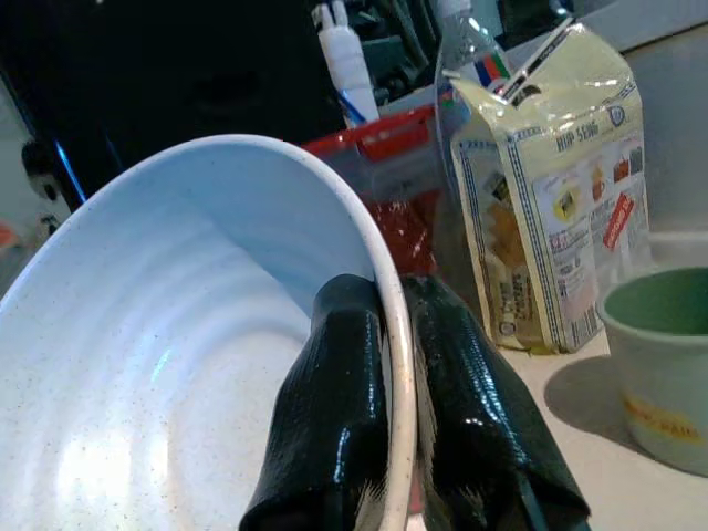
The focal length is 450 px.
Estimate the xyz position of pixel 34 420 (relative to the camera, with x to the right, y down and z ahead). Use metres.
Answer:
(-0.106, 0.054, 0.147)

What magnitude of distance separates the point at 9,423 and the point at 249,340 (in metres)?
0.079

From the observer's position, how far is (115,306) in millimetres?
161

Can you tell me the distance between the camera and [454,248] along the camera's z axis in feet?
1.261

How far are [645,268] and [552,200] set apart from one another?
0.142 meters

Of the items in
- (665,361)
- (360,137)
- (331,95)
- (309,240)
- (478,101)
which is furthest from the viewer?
(331,95)

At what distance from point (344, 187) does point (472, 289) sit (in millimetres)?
317

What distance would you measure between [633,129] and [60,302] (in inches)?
15.15

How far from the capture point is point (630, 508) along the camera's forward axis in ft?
0.709

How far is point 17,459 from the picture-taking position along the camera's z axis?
0.462 feet

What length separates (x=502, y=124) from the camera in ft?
0.990

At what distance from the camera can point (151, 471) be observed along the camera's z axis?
147 mm

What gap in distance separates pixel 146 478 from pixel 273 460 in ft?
0.376

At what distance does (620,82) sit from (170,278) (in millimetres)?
356

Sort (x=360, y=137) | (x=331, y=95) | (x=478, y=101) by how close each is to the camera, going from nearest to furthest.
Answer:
(x=478, y=101) → (x=360, y=137) → (x=331, y=95)

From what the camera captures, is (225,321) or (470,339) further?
(225,321)

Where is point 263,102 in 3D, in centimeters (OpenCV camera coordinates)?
(-9.1, -15.5, 44.3)

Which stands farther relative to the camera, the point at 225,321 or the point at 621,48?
the point at 621,48

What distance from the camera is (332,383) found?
2.44 inches

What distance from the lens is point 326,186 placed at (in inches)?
3.98

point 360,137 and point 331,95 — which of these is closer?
point 360,137

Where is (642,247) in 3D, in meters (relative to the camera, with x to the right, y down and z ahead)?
(0.240, -0.010, 0.372)

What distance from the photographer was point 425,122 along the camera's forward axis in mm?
411
